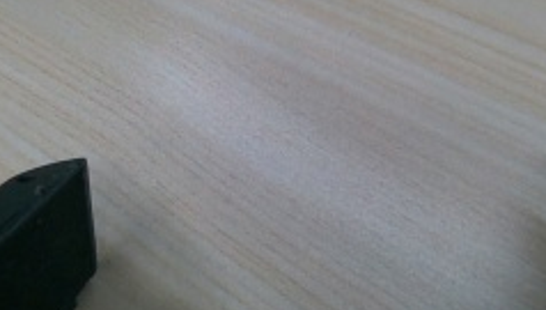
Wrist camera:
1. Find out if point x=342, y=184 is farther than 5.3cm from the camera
yes
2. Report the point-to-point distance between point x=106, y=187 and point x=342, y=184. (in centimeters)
5.1cm
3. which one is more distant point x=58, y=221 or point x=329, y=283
point x=329, y=283
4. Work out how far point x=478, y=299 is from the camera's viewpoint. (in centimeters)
9.7cm
